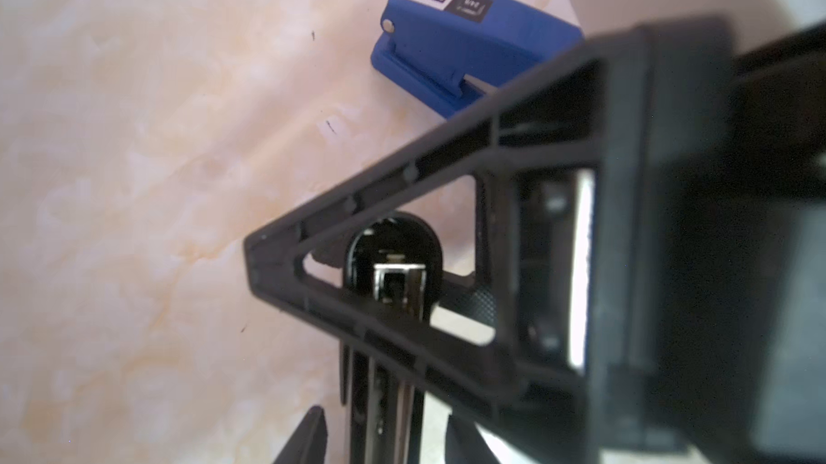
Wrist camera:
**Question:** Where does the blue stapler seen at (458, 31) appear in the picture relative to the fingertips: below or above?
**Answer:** above

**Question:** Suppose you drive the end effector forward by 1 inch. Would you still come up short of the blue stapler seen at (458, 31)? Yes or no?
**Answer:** yes

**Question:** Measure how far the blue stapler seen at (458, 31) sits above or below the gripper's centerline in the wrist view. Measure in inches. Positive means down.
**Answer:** -4.2

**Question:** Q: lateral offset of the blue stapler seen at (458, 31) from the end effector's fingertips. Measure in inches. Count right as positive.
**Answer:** 1.3

